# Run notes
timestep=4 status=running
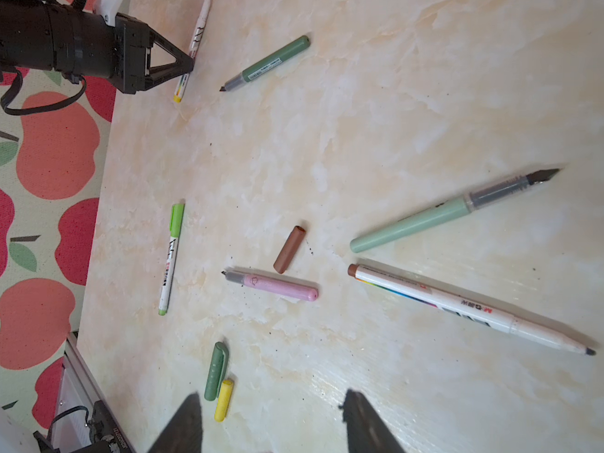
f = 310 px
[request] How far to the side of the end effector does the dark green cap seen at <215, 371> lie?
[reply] Left: 57mm
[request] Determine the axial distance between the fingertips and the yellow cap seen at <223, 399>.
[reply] 148mm
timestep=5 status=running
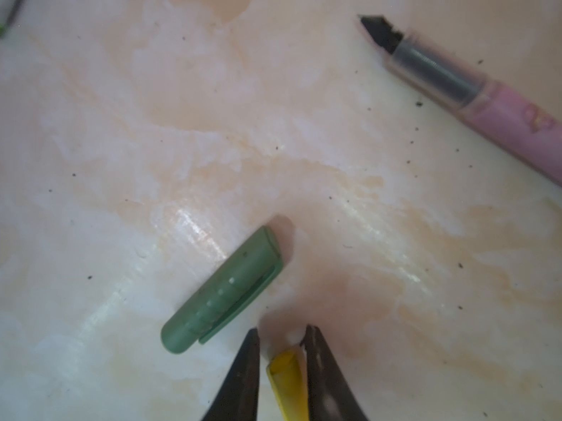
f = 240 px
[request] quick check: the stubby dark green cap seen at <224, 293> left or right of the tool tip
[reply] Left
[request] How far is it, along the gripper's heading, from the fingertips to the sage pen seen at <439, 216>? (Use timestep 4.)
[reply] 113mm
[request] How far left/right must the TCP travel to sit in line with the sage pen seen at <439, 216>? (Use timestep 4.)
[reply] Right: 105mm
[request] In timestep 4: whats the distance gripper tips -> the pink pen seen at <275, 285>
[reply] 185mm
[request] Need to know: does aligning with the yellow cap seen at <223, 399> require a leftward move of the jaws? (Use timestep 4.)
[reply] Yes
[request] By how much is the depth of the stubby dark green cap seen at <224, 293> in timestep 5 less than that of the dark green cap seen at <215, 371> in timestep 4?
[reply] 240mm
